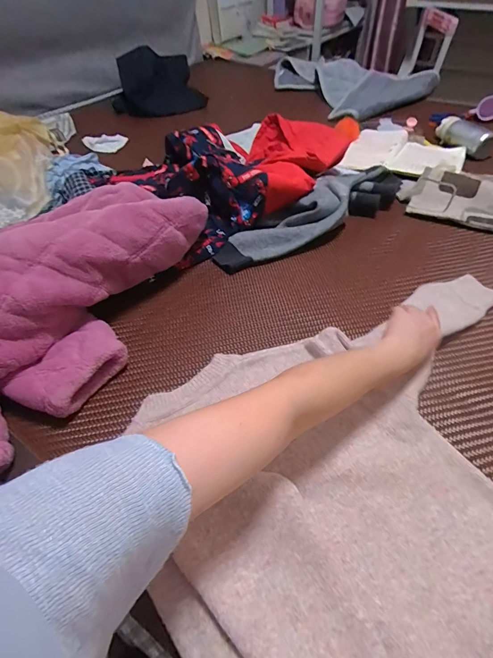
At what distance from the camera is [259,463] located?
29.0 cm

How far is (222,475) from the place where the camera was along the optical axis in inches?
10.37

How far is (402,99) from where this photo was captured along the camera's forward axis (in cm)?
128.9

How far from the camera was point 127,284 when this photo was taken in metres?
0.602

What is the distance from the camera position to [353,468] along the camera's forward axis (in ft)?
1.366

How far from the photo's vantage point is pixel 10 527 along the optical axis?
17.0 cm

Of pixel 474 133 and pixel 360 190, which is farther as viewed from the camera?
pixel 474 133

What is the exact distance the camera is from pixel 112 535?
187 mm

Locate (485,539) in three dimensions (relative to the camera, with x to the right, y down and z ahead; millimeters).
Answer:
(262, 231, 373)

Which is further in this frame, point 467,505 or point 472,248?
point 472,248

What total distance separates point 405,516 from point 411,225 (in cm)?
63.5

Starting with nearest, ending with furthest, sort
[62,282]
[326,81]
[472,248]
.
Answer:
1. [62,282]
2. [472,248]
3. [326,81]

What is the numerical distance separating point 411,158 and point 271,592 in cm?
115.0

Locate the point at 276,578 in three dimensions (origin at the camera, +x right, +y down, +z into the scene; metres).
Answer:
(0.031, 0.255, 0.348)

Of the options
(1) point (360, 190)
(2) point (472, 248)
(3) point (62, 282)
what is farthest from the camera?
(1) point (360, 190)

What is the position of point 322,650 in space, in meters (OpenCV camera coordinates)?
(0.071, 0.300, 0.317)

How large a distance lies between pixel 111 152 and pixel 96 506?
4.185ft

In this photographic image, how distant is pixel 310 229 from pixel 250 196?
149 mm

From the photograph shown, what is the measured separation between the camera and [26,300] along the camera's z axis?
47.0 cm

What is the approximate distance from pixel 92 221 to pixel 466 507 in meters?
0.634

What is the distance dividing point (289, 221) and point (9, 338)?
563mm

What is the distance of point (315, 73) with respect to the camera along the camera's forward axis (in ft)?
4.900
